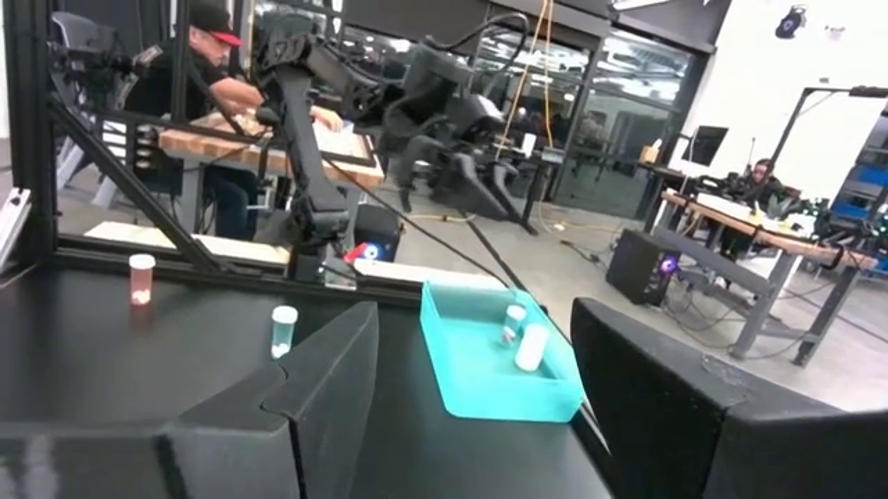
Operator: How far in front of the end effector tip, along its axis, is the teal bin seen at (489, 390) in centimeters? No need to be exact.
Robot: 33
Operator: You're looking through the wrist camera. How would you move to aim straight at the teal bin in centimeters? No need to be exact. Use signs: + is left and up.
Robot: [-4, -28]
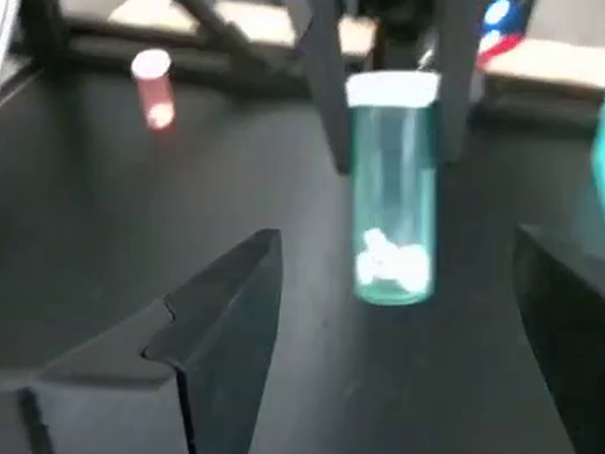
Operator: How far in front of the end effector tip, along its axis, is the white cap seen at (150, 66) in centimeters? No need to be exact.
Robot: 36
